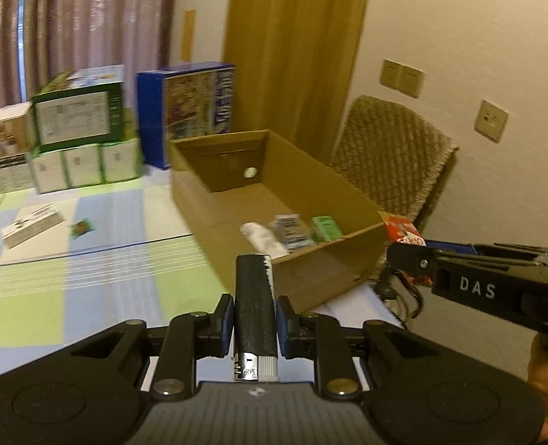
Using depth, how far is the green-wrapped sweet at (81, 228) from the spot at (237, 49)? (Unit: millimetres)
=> 644 millimetres
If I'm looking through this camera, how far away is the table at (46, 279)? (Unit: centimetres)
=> 35.5 centimetres
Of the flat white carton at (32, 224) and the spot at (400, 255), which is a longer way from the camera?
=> The flat white carton at (32, 224)
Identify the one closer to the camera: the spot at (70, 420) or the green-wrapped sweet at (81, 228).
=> The spot at (70, 420)
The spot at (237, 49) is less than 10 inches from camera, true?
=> No
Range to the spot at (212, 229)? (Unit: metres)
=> 0.398 metres
